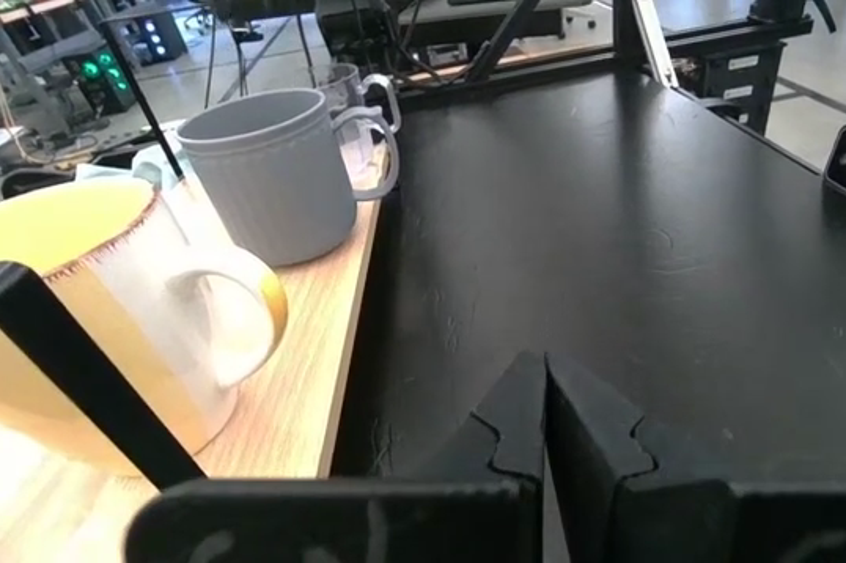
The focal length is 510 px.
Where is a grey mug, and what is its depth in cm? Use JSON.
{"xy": [261, 148], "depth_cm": 27.9}
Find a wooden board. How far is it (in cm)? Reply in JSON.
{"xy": [65, 505], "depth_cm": 21.2}
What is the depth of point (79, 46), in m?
3.507
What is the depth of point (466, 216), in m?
0.435
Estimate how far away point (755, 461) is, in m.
0.229
